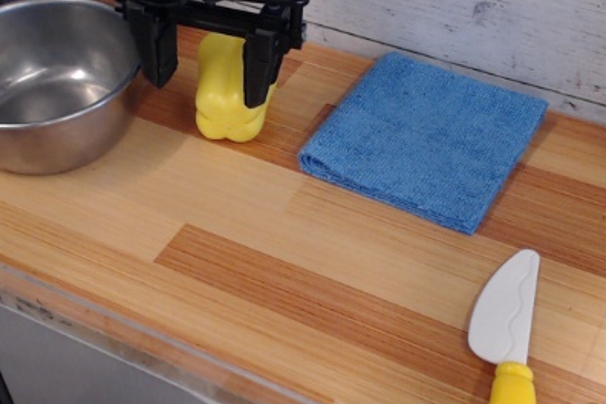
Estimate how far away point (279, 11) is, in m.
0.462
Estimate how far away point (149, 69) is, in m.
0.495
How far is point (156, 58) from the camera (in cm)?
49.0
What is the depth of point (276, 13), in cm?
46.1
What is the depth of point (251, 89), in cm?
48.4
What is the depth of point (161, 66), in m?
0.500
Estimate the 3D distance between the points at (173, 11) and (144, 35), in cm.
2.0
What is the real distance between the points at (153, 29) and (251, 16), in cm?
5.1
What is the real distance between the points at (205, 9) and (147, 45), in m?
0.036
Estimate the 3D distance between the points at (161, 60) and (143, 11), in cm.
3.6
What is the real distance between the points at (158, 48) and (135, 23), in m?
0.020
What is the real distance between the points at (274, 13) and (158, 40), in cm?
6.7
